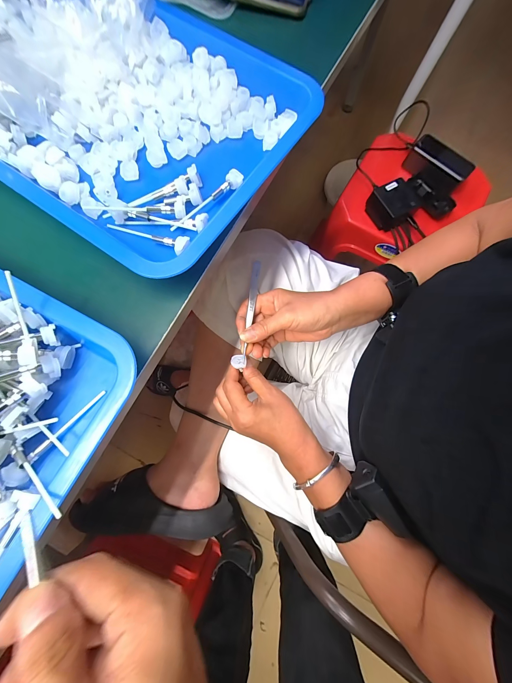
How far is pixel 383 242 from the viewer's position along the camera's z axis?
55.8 centimetres

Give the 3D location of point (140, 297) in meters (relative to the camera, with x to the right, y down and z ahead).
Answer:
(-0.108, -0.041, 0.230)

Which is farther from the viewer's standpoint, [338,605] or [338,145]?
[338,145]

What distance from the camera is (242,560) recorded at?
0.700 m

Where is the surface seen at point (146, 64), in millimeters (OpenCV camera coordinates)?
(-117, -293, 266)

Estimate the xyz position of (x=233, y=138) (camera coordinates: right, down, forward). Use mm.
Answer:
(-25, -218, 270)

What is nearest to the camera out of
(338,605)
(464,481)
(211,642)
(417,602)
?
(464,481)

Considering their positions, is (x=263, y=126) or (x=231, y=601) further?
(x=231, y=601)

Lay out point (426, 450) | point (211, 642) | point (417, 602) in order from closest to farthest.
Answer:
1. point (426, 450)
2. point (417, 602)
3. point (211, 642)

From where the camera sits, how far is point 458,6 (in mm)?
590

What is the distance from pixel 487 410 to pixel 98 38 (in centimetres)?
49.3

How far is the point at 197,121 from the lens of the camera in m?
0.266

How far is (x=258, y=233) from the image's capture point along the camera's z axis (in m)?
0.406

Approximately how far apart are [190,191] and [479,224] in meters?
0.329

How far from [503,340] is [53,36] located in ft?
1.579

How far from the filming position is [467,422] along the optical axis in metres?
0.191

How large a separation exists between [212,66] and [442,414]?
0.414m

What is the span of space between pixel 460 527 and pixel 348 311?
210 mm

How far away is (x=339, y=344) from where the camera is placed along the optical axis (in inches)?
16.42

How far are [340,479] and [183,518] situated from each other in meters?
0.258

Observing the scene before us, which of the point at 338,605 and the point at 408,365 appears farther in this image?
the point at 338,605

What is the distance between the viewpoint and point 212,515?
0.385 m

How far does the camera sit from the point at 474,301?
221 mm
